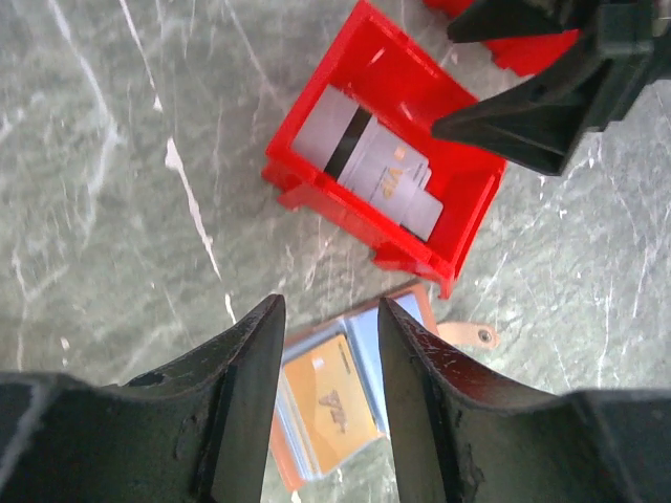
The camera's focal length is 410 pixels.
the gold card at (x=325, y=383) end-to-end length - 3 inches
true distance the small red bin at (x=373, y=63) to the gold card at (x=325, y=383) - 9 inches
